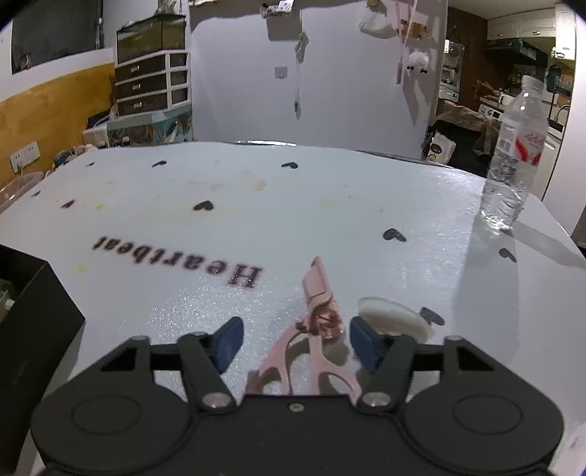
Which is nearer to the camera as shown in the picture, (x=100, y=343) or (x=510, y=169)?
(x=100, y=343)

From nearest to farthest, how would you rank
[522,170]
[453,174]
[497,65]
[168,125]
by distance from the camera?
[522,170]
[453,174]
[168,125]
[497,65]

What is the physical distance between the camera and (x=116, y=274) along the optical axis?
0.753 ft

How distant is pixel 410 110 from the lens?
0.968 meters

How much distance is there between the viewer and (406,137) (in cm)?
104.4

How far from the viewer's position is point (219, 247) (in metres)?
0.265

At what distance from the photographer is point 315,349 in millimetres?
161

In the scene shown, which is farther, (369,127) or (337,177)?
(369,127)

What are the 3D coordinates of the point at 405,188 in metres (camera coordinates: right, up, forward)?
(0.161, 0.100, 0.383)

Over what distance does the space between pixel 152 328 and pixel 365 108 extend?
1.140m

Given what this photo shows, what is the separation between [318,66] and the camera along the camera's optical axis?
0.945 meters

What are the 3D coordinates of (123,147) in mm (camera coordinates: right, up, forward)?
(-456, 277, 564)

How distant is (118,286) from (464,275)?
341 millimetres

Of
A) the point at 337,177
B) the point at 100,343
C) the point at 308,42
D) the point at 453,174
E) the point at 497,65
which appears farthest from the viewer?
the point at 497,65

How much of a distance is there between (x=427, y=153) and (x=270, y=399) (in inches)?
48.28

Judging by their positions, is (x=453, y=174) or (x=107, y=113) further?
(x=107, y=113)

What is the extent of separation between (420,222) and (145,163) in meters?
0.496

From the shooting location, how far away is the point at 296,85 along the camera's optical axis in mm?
1019

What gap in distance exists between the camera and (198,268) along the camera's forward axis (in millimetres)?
242

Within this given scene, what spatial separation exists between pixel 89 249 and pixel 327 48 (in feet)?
3.644

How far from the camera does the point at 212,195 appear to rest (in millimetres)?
351

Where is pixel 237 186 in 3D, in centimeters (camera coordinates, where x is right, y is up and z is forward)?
(-8.7, 9.6, 37.0)

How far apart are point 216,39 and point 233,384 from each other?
135.3 cm
